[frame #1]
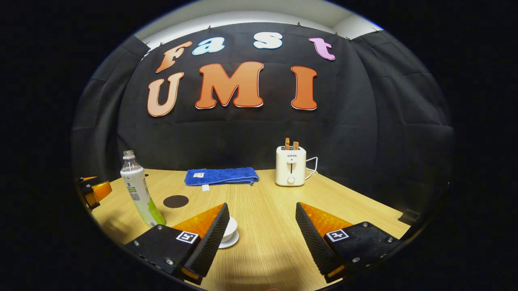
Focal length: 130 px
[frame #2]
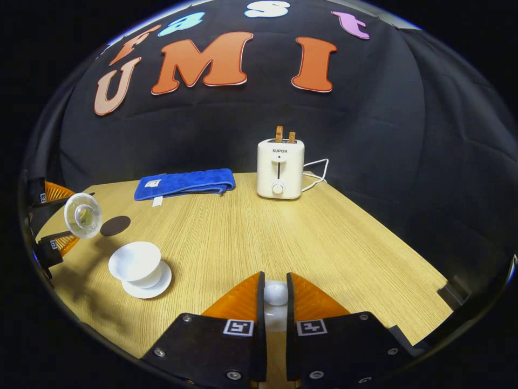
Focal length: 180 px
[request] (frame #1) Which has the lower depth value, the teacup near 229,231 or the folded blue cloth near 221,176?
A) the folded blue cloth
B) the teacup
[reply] B)
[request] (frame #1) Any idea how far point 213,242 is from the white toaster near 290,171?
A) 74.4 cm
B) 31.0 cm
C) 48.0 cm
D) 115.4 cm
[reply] C)
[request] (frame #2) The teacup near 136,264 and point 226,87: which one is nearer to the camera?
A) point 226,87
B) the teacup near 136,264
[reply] B)
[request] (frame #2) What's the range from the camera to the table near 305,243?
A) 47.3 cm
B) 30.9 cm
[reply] B)
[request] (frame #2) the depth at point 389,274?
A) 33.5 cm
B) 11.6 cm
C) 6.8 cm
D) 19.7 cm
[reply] D)
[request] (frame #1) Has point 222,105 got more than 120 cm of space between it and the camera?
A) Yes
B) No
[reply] B)
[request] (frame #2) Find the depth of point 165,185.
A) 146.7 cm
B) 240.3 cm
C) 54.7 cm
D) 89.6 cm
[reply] C)
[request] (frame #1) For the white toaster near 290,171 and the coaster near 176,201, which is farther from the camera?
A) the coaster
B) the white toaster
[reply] B)
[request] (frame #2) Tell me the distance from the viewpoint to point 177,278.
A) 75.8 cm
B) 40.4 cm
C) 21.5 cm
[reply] C)
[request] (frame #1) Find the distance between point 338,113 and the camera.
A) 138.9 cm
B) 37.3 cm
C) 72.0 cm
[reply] C)
